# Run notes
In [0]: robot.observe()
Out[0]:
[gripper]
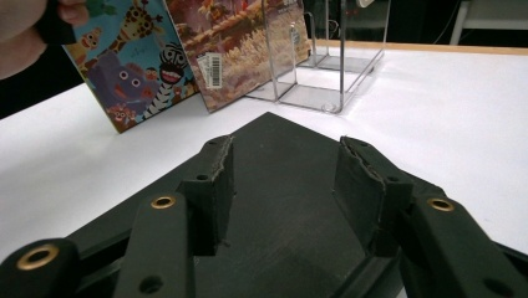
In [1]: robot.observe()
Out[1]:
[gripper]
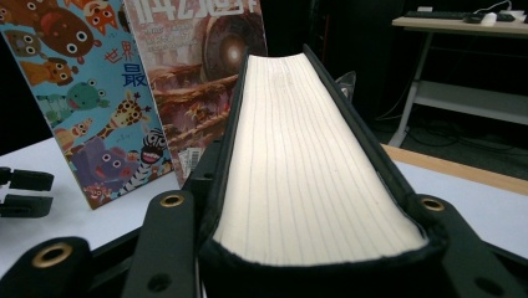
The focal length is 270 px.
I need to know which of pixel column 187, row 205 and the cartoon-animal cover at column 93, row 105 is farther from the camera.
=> That would be the cartoon-animal cover at column 93, row 105.
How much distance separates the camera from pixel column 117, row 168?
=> The depth is 35 cm.
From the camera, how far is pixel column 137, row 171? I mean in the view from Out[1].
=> Around 37 cm.
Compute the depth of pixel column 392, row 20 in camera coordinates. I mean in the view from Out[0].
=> About 152 cm.
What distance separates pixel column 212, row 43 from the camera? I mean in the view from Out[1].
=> Looks like 33 cm.
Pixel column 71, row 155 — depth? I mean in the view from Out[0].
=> Its depth is about 31 cm.
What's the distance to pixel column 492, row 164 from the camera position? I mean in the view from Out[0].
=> Approximately 20 cm.
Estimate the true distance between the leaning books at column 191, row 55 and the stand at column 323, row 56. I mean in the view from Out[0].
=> I'd say 19 cm.
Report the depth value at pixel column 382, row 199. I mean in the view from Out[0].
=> Estimated at 7 cm.
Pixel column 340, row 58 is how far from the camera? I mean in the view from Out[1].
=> Depth: 183 cm.
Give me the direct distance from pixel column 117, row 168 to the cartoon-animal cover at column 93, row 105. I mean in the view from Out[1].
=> Estimated: 8 cm.
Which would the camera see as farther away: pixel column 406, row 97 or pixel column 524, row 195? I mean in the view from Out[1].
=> pixel column 406, row 97
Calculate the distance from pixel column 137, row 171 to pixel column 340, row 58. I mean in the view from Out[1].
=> Close to 175 cm.
